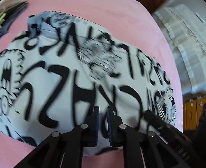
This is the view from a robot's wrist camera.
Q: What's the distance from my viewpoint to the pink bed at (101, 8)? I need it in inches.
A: 15.2 inches
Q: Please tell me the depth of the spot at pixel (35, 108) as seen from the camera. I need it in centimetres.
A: 15.0 centimetres
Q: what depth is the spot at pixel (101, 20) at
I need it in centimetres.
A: 33.5 centimetres
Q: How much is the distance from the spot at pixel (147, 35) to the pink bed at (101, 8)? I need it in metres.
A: 0.306 metres
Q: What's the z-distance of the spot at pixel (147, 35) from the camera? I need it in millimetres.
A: 462 millimetres
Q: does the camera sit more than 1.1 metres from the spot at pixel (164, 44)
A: no
